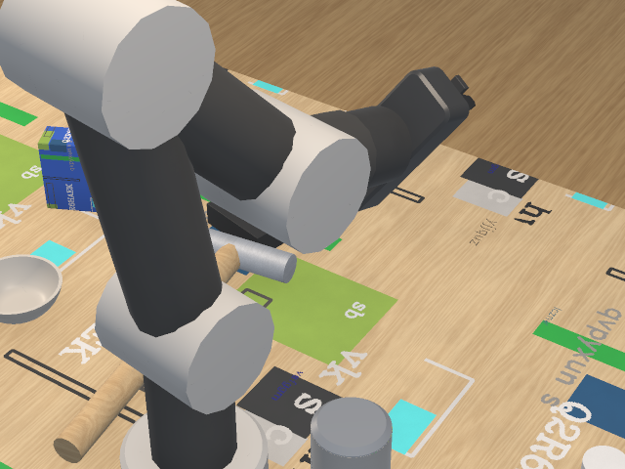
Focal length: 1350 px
The 3D distance between the bowl at (27, 287) and the spot at (548, 112) comes to 1.7 metres.
The camera is separated from the spot at (37, 302) by 1.2 metres.
From where the picture was taken, the bowl at (27, 287) is about 1.2 metres away.
The spot at (240, 406) is at a depth of 1.1 metres.
The distance separating the spot at (240, 406) and the spot at (506, 82) is roughly 1.8 metres.
The spot at (257, 261) has a depth from the camera of 1.2 metres.
Weighing the spot at (444, 168) against the spot at (483, 48) for camera distance, the nearer is the spot at (444, 168).
As the crow flies, the spot at (444, 168) to the spot at (37, 302) is 0.4 metres.
